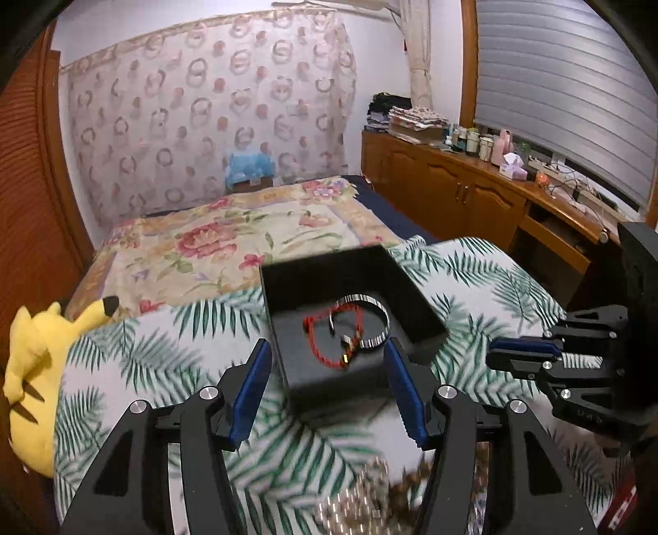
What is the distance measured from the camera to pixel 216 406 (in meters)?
0.070

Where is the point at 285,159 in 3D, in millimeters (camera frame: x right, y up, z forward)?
(-347, 963, 1829)

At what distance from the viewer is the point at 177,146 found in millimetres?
1415

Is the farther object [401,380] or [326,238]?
[326,238]

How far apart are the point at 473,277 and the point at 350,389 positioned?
243 mm

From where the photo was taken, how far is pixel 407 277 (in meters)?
0.225

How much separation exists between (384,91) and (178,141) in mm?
1737

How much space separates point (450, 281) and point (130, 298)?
2.893 ft

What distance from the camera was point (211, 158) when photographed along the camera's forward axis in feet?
5.264

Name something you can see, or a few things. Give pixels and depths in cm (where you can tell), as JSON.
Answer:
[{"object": "red cord bracelet", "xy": [325, 342]}, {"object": "silver bangle", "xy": [369, 321]}, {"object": "black box", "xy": [353, 288], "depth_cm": 27.6}]

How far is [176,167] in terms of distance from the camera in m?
1.504

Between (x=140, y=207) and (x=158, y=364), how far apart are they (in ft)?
6.482

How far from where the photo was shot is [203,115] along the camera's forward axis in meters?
1.374

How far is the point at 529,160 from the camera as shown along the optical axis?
103.6cm

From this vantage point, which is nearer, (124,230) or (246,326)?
(246,326)

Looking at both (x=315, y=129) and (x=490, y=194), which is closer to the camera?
(x=490, y=194)

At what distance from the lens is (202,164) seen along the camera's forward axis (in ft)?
5.229

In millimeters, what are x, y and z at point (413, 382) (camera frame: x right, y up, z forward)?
(32, -39, 87)
